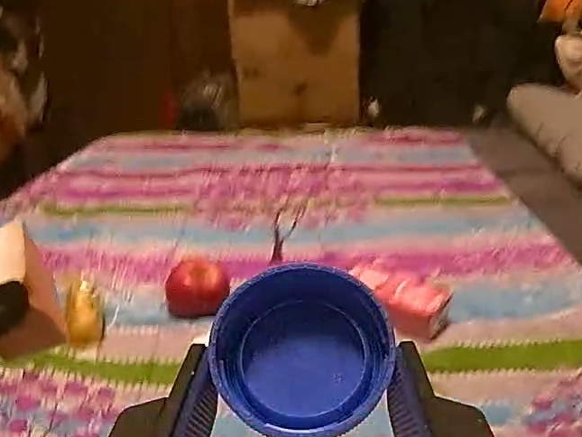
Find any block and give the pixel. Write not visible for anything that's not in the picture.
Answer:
(x=35, y=315)
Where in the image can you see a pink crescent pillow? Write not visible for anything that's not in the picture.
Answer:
not visible
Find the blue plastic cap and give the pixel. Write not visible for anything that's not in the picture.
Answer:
(x=302, y=351)
